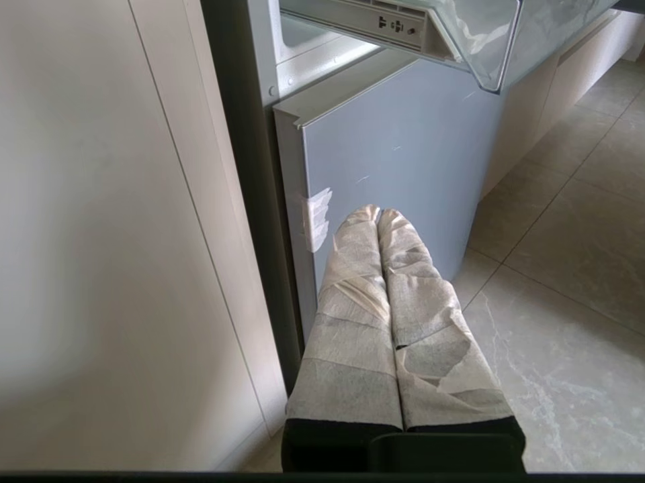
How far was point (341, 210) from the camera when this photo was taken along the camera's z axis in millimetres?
592

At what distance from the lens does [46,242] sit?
0.380 metres

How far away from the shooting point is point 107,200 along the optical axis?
15.95 inches

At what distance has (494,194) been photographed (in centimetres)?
156.0

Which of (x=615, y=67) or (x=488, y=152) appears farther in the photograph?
(x=615, y=67)

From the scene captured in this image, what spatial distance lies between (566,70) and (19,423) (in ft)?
5.745

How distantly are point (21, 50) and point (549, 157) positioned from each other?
5.867 feet

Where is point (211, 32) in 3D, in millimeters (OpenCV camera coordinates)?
(-108, -205, 438)

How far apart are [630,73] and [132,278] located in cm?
260.2

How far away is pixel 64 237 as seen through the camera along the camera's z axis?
1.278 feet

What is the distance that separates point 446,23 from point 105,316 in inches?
16.97

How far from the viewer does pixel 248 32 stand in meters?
0.425

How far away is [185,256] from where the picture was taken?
1.692ft

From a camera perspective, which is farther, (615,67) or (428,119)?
(615,67)

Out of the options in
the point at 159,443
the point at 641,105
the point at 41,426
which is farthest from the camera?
the point at 641,105

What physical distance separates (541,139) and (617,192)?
0.380 meters

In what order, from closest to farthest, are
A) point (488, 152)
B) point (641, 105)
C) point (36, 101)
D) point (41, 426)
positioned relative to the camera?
point (36, 101) < point (41, 426) < point (488, 152) < point (641, 105)

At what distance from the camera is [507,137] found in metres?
1.321

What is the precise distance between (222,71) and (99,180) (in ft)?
0.564

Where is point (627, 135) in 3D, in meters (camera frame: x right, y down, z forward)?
(1.275, -0.446, 1.804)

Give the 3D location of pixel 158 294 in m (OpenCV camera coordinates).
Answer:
(-0.188, 0.061, 0.509)

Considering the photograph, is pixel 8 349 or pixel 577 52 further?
pixel 577 52

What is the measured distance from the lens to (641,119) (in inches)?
74.22
